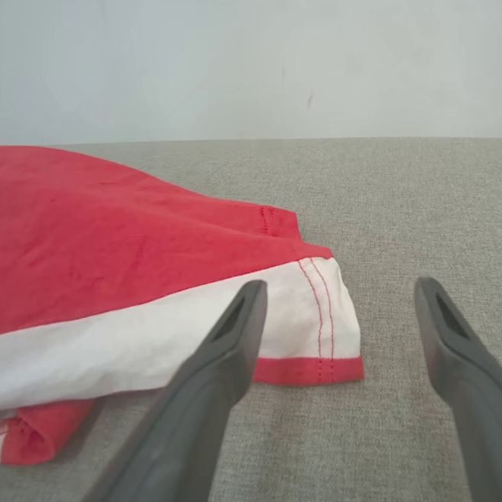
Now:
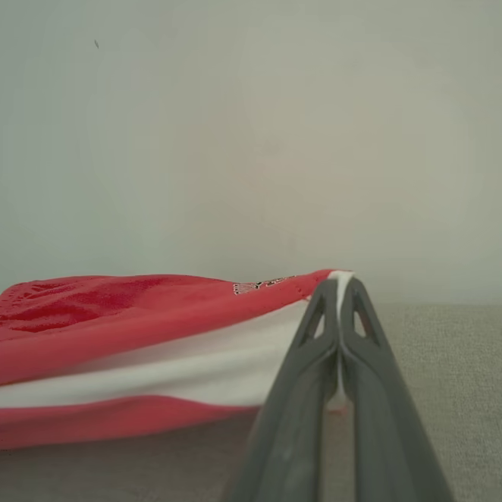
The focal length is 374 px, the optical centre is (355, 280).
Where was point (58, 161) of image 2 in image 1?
[71, 10]
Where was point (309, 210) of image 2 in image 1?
[317, 59]
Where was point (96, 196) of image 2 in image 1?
[112, 47]
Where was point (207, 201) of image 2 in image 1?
[221, 51]
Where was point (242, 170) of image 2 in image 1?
[255, 17]
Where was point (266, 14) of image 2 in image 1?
out of view
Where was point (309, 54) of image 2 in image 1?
out of view
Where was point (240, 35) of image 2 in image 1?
out of view
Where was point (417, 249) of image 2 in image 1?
[413, 97]
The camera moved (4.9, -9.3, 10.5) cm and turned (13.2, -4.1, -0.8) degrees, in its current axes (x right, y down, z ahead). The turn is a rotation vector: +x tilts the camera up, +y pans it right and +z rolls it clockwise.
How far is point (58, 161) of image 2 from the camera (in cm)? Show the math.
Same point in image 1: (71, 10)
Lens distortion: too large to triangulate
Estimated depth ≈ 49.2 cm
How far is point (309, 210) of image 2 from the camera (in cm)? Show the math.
Same point in image 1: (317, 59)
Lens distortion: small
With the camera's turn undone = (317, 59) rotated by (-13.2, 4.1, 0.8) degrees = (349, 163)
Parallax in y = 163 − 210 = -47 px
Pixels from centre = 163 − 280 = -117 px
Depth = (focal length × move down − pixels from centre × move ahead) / parallax = (374 × (-9.3) − (-117) × 10.5) / (-47) = (-3478.2 − (-1228.5)) / (-47) = -2249.7 / (-47) = 47.9 cm
